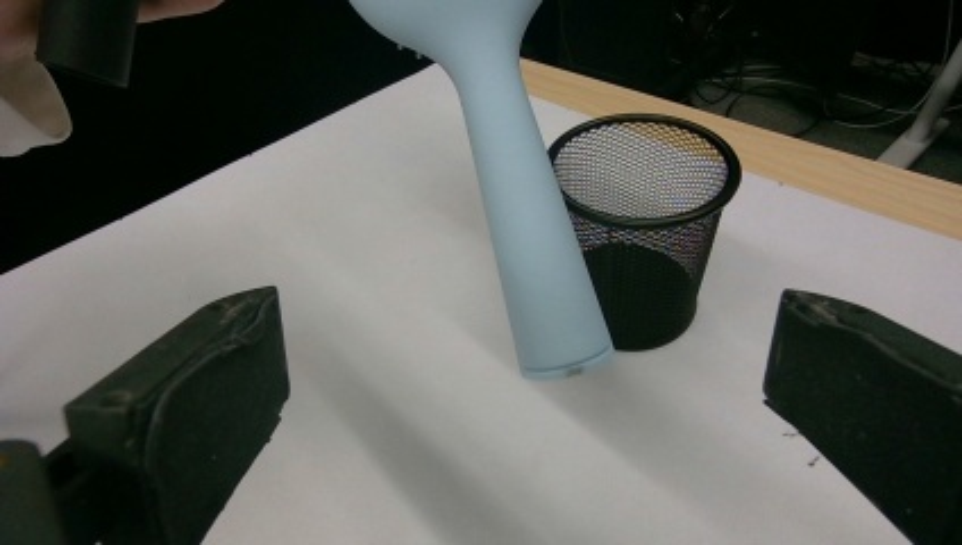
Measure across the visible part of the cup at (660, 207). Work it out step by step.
Real size: about 11.5 cm
Opposite edges: (628, 114), (696, 312)
Apparent size = sqrt((696 - 628)^2 + (312 - 114)^2) = 209 px
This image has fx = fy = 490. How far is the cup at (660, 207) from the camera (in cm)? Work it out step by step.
Depth = focal length * real size / apparent size = 490 * 11.5 / 209 = 27.0 cm
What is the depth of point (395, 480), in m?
0.242
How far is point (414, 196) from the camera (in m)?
0.406
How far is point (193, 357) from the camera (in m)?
0.061
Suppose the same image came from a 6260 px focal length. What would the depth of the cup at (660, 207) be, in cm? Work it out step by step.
Depth = focal length * real size / apparent size = 6260 * 11.5 / 209 = 344.4 cm
